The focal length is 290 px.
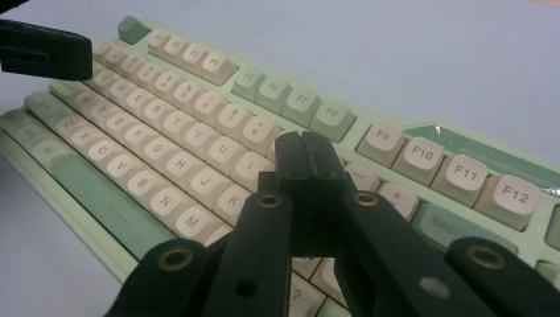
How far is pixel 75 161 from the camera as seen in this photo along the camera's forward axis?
0.163 meters

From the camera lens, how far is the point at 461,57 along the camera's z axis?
21.7 cm

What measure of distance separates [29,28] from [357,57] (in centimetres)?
20.8

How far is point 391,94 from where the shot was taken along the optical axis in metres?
0.204

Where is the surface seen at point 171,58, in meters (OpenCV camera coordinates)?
(-0.075, -0.069, 0.199)

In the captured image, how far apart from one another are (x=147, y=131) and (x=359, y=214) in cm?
14.4

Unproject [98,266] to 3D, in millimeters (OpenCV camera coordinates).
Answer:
(-99, 59, 155)

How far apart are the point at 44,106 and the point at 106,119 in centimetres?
5.1

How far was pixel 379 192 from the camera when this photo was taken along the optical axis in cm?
12.6

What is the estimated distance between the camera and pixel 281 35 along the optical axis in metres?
0.257

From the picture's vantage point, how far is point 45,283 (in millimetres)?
153

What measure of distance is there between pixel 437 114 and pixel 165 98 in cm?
17.8

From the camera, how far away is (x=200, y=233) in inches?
5.07

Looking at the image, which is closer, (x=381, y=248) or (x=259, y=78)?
(x=381, y=248)

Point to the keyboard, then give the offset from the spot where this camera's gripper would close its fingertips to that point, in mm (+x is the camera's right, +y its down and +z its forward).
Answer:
(164,124), offset (-76, -26, 55)

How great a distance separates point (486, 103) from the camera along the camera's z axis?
0.190 meters

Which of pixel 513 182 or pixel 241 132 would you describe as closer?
pixel 513 182

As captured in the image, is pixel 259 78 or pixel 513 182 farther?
pixel 259 78
